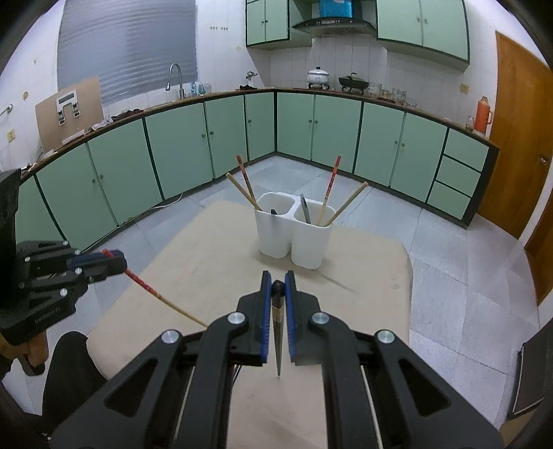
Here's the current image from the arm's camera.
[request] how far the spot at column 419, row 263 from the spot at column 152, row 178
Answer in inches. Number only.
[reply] 75.5
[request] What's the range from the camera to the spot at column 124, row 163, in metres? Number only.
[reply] 1.135
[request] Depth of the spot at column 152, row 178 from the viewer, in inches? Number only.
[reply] 53.4
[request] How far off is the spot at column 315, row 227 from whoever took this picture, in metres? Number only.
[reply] 0.362
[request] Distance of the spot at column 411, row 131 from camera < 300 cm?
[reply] yes
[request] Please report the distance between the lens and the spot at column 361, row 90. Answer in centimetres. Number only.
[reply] 160.5
